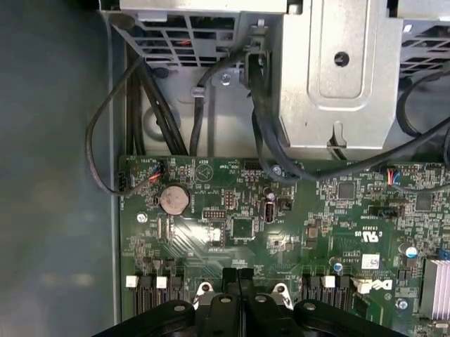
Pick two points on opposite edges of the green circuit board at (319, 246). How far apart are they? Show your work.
Real span ≈ 23.4 cm
Endpoints: (120, 235), (435, 253)
Span in the image = √((435 - 120)² + (253 - 235)²) = 316 px
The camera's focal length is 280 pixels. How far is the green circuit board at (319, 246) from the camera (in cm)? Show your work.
Distance from the camera = focal length · real span / span in the image = 280 · 23.4 / 316 = 20.7 cm
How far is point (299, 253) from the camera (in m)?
0.20
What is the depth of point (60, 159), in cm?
12.9
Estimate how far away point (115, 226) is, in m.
0.20
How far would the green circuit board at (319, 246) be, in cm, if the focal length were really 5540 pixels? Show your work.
Distance from the camera = focal length · real span / span in the image = 5540 · 23.4 / 316 = 410.2 cm
